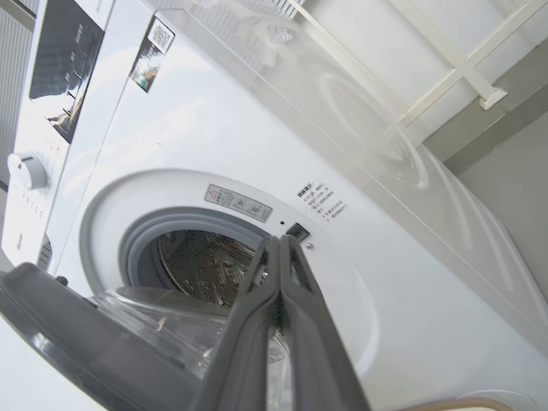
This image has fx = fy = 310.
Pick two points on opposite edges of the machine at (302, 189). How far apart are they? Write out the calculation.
True size ≈ 80.8 cm
Edge pixels: (26, 78), (535, 283)
Size in pixels = √((535 - 26)² + (283 - 78)²) = 549 px
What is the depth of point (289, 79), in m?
0.380
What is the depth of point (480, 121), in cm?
98.6
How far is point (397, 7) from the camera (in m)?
0.941
